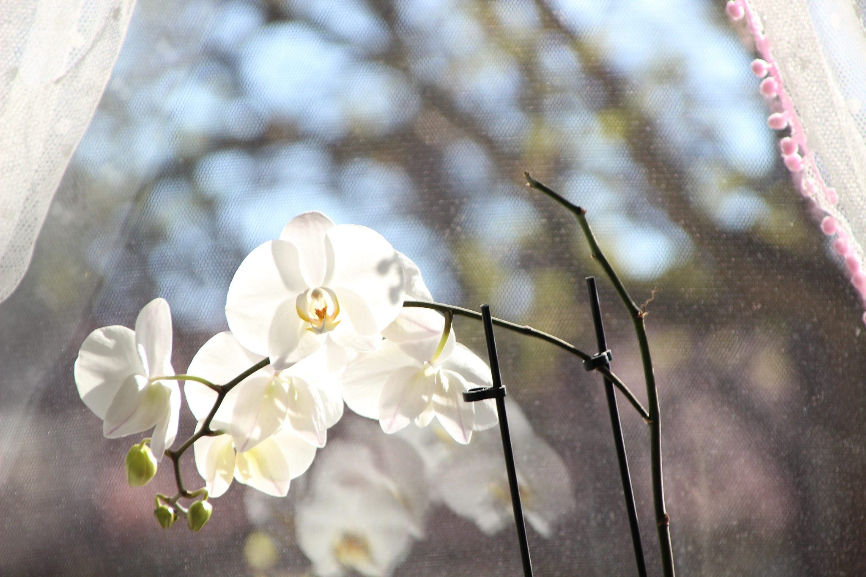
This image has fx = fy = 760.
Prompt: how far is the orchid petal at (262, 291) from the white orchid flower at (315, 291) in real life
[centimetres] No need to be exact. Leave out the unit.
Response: 3

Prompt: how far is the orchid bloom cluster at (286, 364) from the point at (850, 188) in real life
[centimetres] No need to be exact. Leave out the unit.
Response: 44

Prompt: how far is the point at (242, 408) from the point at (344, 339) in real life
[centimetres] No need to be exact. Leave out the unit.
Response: 6

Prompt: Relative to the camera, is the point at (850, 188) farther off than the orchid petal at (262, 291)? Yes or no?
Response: yes

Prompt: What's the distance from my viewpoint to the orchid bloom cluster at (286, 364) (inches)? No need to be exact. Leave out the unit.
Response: 14

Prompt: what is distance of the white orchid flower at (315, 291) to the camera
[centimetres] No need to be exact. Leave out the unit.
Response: 38

